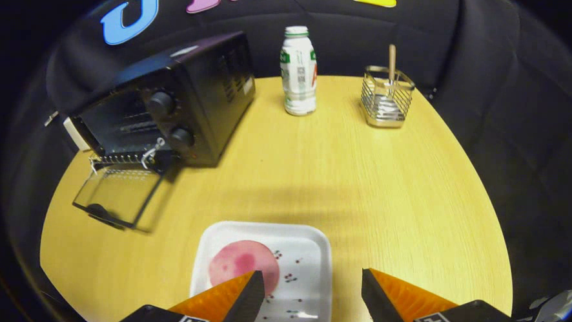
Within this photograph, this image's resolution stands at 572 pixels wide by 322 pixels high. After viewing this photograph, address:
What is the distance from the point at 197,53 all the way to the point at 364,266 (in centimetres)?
36.3

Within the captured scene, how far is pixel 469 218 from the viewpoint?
202 mm

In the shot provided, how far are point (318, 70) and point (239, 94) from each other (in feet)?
1.340

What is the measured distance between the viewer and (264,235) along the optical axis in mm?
235

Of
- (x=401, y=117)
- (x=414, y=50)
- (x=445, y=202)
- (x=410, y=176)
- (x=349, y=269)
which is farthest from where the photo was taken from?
(x=414, y=50)

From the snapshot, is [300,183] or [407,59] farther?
[407,59]

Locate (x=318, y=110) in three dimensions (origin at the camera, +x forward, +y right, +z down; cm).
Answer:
(42.1, 6.4, -11.9)

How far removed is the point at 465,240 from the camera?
181 mm

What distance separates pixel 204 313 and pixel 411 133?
1.356ft

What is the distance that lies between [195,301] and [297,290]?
134 mm

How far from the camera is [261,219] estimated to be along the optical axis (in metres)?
0.254

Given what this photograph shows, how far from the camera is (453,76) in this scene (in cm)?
59.2

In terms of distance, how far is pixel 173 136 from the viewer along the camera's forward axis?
0.263m

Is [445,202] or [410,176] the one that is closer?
[445,202]

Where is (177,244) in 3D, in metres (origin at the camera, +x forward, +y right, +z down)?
(0.241, -0.154, 0.121)

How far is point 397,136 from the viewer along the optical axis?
34.1cm

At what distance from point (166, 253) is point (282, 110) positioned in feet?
1.192

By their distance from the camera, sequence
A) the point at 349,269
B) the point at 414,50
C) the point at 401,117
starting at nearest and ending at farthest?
1. the point at 349,269
2. the point at 401,117
3. the point at 414,50

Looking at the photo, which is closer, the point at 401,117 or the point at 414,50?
the point at 401,117

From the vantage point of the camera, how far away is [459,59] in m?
0.516

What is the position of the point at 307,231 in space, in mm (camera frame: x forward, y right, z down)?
(223, 23, 90)

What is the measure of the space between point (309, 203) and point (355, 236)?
75 mm

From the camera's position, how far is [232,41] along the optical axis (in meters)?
0.308
